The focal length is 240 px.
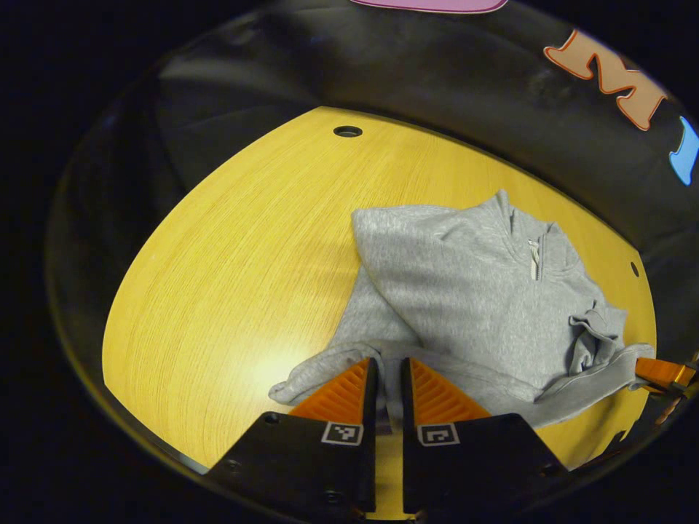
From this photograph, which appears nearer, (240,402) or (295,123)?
(240,402)

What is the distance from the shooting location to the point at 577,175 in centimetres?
26.7

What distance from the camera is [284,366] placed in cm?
17.3

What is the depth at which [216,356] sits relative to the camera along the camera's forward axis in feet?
0.561

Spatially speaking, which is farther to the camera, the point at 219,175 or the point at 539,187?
the point at 539,187

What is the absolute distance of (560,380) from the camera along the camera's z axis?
0.417 ft

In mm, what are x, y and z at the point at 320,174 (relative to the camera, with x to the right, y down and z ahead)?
(-44, -133, 294)

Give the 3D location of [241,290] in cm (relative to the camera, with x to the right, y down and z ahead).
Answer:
(-10.5, 2.9, 20.6)

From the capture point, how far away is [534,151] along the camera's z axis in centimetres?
28.9

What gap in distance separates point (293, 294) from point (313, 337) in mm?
47

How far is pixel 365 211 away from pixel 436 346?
15.7cm

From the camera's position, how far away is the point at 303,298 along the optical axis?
206 millimetres

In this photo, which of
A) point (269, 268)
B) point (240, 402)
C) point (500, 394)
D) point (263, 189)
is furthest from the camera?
point (263, 189)

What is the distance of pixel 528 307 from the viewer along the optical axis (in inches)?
7.40

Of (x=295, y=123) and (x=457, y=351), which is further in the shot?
(x=295, y=123)

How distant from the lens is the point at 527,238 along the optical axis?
9.74 inches

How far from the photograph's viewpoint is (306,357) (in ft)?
0.584

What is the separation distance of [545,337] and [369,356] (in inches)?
7.58

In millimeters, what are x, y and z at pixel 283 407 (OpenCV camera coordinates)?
(-62, 134, 152)

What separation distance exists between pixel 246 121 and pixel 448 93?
0.400 metres

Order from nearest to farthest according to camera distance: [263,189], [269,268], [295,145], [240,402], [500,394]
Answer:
[500,394], [240,402], [269,268], [263,189], [295,145]

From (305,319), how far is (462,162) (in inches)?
14.86

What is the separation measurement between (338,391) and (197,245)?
23.2 cm
